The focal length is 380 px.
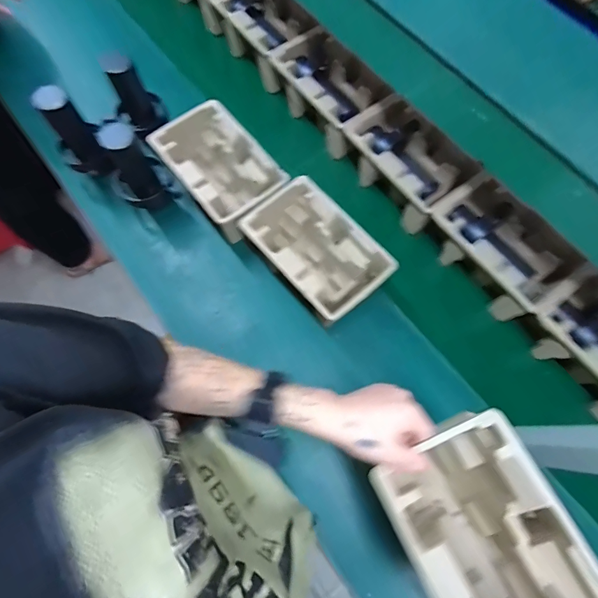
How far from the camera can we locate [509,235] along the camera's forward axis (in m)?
0.650

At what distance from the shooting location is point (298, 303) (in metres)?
0.678

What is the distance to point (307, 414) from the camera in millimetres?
380

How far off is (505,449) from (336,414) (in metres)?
0.170

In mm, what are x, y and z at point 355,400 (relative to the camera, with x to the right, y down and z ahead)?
(60, 107, 400)

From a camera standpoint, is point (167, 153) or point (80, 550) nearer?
point (80, 550)

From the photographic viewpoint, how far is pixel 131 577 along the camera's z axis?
194 mm

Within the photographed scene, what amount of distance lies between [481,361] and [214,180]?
639 mm

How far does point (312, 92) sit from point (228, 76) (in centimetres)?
39.9

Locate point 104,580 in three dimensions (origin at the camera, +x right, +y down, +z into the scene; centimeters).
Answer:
(-9.3, 13.5, 18.1)

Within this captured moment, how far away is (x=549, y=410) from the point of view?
0.638 meters

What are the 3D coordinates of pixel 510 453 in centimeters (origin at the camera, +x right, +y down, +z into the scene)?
(20.8, 15.1, 37.1)

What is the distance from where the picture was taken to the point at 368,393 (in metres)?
0.409

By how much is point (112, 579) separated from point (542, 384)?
2.286 feet

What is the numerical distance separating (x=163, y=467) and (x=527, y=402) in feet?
2.130

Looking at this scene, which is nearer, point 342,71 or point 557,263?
point 557,263

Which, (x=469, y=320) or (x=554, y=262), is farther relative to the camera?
(x=469, y=320)

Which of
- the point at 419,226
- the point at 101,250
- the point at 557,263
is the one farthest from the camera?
the point at 101,250

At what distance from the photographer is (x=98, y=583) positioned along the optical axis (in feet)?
0.584

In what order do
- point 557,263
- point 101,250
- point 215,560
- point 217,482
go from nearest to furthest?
1. point 215,560
2. point 217,482
3. point 557,263
4. point 101,250

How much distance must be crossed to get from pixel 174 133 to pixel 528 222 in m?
0.643

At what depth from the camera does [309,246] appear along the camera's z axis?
68.8cm

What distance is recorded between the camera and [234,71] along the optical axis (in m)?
0.966
